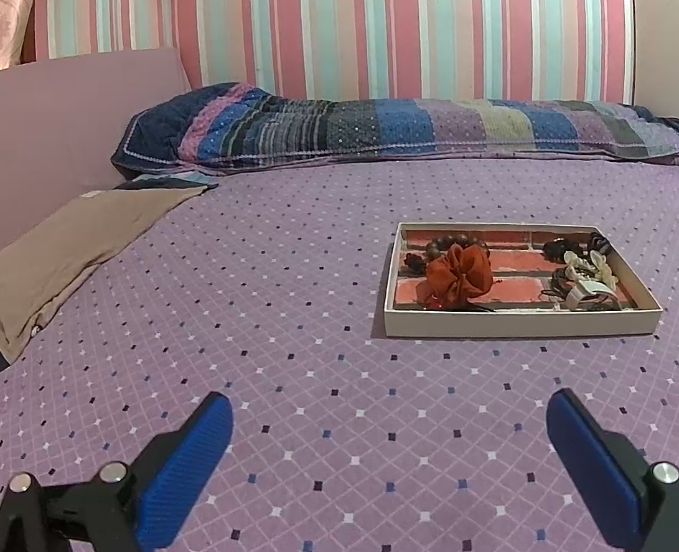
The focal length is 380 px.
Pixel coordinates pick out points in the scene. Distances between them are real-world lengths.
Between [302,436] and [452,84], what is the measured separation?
172.0cm

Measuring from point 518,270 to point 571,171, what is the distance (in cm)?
66.6

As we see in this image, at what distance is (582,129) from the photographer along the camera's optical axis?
103.9 cm

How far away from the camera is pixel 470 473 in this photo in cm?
25.2

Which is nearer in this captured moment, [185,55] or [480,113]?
[480,113]

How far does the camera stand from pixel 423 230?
596 millimetres

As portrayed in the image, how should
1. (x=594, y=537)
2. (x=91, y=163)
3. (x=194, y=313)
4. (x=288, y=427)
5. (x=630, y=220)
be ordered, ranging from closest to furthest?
(x=594, y=537) → (x=288, y=427) → (x=194, y=313) → (x=630, y=220) → (x=91, y=163)

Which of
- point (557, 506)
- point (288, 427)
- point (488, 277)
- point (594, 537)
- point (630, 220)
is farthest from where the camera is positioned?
point (630, 220)

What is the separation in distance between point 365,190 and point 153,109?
3.334 feet

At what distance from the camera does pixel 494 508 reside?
8.69 inches

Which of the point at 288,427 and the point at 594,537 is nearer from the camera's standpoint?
the point at 594,537

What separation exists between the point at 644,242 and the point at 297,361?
63.1 cm

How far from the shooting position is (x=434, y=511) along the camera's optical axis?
8.99 inches

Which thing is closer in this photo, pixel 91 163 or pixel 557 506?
pixel 557 506

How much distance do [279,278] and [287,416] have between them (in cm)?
26.6

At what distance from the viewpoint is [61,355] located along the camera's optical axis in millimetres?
427

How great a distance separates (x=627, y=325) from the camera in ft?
1.13

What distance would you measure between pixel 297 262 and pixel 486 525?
1.523 ft

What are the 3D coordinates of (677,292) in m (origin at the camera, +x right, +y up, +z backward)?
(0.489, -0.024, -0.397)

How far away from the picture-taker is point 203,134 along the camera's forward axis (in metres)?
1.24

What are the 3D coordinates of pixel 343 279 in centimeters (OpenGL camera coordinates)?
(0.6, -0.5, -53.8)

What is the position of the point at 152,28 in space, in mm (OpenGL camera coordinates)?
(-990, 1231, -1469)

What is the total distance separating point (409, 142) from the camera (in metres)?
1.10
